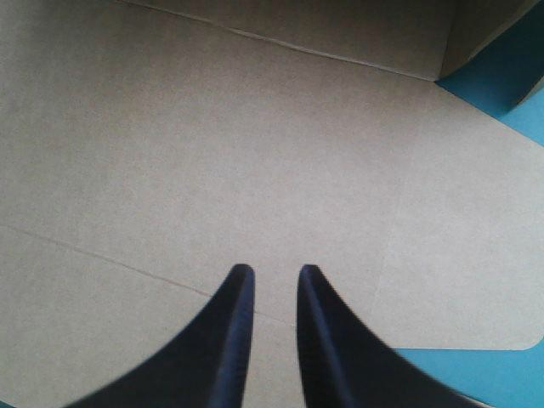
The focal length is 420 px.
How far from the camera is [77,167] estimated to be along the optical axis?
0.290 m

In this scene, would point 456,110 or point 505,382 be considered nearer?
point 505,382

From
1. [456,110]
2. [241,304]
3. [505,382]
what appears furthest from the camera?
[456,110]

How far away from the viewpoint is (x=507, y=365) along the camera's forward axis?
24.4 centimetres

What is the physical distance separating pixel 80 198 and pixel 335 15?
0.725 feet

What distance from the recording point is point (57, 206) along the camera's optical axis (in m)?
0.284

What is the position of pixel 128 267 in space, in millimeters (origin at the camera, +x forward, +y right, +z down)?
(272, -92, 54)

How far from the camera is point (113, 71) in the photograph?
0.306 meters

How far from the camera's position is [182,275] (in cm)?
26.9

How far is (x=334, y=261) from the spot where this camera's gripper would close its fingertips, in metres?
0.149

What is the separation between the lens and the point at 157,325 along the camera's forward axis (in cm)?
26.2

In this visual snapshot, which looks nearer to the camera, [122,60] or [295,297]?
[295,297]

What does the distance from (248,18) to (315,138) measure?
106 millimetres

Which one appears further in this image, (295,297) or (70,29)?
(70,29)

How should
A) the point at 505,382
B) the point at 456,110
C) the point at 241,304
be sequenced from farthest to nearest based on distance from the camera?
the point at 456,110
the point at 505,382
the point at 241,304

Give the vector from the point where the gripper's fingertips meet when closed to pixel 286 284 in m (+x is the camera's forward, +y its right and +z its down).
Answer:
(0.141, 0.009, 0.031)

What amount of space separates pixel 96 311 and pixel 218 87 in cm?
16.9

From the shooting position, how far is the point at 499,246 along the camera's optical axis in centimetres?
26.0

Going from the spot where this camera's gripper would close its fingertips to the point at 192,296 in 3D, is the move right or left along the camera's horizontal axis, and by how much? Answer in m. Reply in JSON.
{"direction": "left", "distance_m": 0.051}

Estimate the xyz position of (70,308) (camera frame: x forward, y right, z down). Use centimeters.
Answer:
(26.8, -12.7, 7.8)

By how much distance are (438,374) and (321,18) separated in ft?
0.811

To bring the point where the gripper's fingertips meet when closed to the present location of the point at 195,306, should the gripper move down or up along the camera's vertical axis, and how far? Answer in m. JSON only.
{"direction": "down", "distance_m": 0.044}

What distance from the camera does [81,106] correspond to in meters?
0.301

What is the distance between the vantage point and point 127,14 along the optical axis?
1.045ft

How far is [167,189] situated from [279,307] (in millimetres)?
107

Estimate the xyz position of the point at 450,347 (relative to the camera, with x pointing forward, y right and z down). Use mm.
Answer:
(248, 105, 95)

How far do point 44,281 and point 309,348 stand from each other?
23.8cm
